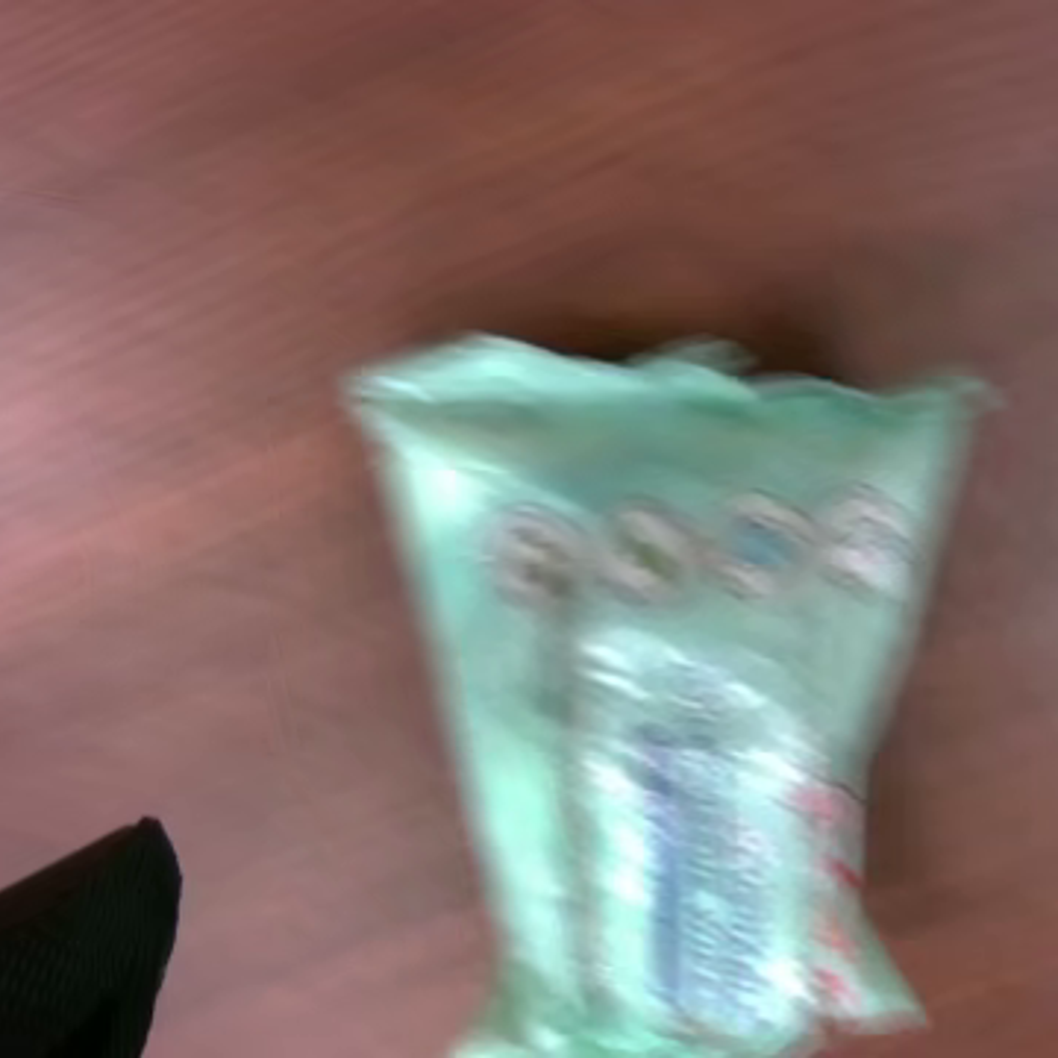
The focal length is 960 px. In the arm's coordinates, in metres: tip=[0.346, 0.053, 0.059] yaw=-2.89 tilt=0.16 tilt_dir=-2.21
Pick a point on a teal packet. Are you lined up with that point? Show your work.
Teal packet: at (674, 515)
Going straight down, the gripper lands at: (603, 701)
Gap right in the picture ≈ 0.009 m
Gap up in the picture ≈ 0.024 m
Picture right, in the arm's axes = (cos(yaw), sin(yaw)) = (cos(-2.89), sin(-2.89)) = (-0.969, -0.249)
Picture up, in the arm's axes = (-sin(yaw), cos(yaw)) = (0.249, -0.969)
Move = gap right × picture right + gap up × picture up = 0.009 × (-0.969, -0.249) + 0.024 × (0.249, -0.969) = (-0.003, -0.025) m
Target = tip + move = (0.346, 0.053) + (-0.003, -0.025) = (0.343, 0.028) m
Distance to move = √((-0.003)² + (-0.025)²) = 0.025 m
Lined up (within 0.02 m)? 0.025 ≥ 0.02, so no
